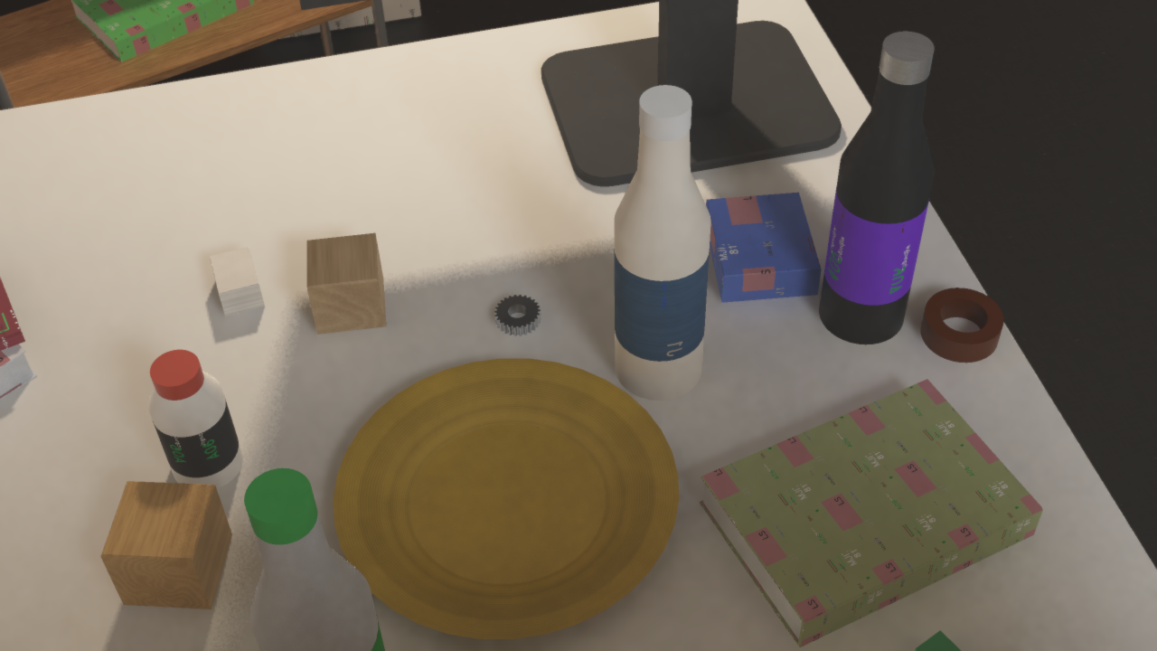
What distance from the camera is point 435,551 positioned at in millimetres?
890

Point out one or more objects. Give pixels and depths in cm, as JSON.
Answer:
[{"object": "box", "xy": [762, 248], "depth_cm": 103.2}]

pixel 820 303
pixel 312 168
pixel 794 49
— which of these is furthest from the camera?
pixel 794 49

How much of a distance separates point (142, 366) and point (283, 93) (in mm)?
309

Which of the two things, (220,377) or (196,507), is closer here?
(196,507)

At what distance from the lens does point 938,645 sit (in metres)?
0.821

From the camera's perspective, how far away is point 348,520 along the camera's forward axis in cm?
89.3

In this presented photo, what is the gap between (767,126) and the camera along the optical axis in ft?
3.780

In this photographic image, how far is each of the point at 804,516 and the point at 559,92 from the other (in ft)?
1.527

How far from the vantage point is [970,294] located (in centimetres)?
100.8

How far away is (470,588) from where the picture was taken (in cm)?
86.9

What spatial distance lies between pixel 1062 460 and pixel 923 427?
0.318ft

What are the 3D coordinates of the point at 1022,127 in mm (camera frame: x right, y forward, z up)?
(747, 2424, 332)

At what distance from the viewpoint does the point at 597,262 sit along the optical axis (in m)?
1.065

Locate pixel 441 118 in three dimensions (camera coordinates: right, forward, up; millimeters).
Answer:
(-112, 1184, 170)

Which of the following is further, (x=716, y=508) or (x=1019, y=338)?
(x=1019, y=338)

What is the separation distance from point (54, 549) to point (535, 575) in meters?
0.303

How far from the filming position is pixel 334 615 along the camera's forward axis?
685 millimetres
